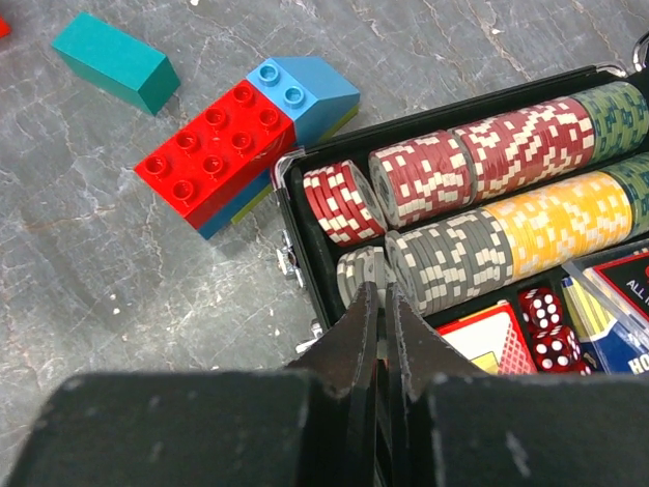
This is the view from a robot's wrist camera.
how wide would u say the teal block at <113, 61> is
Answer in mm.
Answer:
31 millimeters
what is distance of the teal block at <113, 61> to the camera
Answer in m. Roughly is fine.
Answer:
0.22 meters
